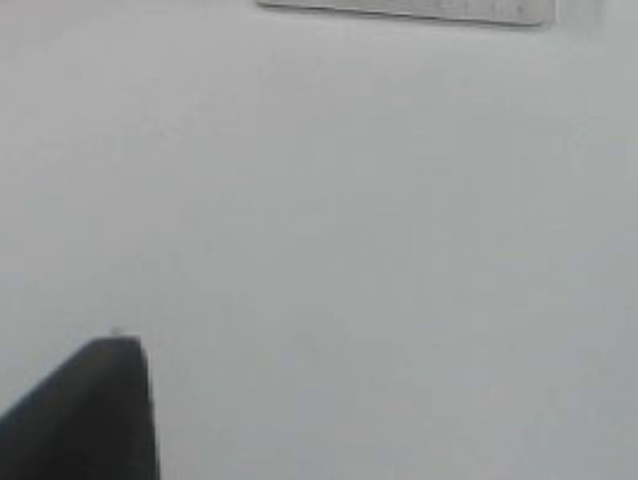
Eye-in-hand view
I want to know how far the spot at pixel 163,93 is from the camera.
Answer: ~45.6 cm
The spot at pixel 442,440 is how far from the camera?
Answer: ~37.1 cm
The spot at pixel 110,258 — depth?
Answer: ~41.8 cm
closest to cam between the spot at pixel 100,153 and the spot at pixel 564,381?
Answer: the spot at pixel 564,381
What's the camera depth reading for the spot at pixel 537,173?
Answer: ~42.1 cm
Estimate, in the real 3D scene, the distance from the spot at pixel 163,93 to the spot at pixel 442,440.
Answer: ~17.1 cm
